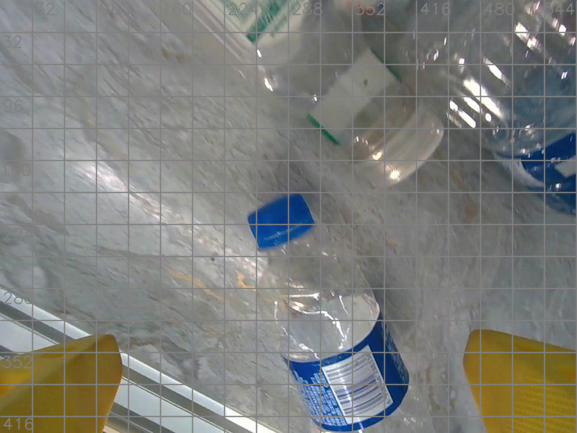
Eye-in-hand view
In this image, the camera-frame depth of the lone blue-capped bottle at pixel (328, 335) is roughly 16.0 cm.
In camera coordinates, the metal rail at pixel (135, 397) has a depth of 22.4 cm.
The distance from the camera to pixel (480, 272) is 20.5 cm.
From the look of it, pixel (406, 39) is 16.8 cm from the camera.
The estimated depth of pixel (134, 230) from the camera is 19.9 cm.
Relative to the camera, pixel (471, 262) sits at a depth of 20.4 cm.
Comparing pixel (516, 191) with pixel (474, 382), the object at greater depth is pixel (516, 191).
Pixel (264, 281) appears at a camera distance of 20.7 cm.
